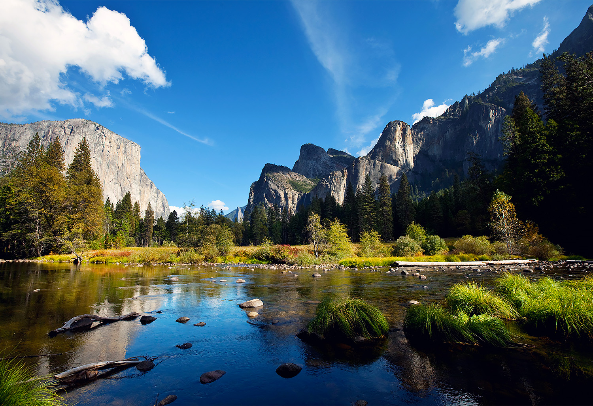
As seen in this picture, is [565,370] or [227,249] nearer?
[565,370]

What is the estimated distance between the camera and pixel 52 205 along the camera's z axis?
4259 centimetres

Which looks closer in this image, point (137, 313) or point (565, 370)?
point (565, 370)

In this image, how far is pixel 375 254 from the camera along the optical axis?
41.8 metres

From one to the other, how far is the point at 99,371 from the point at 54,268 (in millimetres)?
33627

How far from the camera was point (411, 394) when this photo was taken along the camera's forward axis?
4637mm

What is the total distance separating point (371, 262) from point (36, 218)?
53665 mm

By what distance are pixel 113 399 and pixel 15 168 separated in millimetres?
72808

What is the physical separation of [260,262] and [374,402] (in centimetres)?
3819

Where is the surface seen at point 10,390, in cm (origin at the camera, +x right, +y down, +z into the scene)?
(-370, 242, 319)

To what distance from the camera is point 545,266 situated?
23.8 metres

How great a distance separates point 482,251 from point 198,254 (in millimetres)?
43625

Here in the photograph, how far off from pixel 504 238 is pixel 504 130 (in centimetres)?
2525

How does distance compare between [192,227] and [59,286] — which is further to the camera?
[192,227]

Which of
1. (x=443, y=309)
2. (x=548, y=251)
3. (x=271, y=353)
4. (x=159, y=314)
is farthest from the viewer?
(x=548, y=251)

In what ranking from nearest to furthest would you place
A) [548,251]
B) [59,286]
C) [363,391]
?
[363,391]
[59,286]
[548,251]

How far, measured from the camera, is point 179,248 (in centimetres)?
4812

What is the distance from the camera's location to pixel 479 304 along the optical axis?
8453mm

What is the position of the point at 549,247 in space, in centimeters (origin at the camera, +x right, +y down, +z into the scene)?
(3019, 535, 2934)

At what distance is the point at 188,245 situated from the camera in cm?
4709

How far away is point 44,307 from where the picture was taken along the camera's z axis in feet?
36.3

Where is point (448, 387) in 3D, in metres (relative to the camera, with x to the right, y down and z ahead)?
(2.96, 3.61, 4.81)

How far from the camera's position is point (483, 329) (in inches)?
266
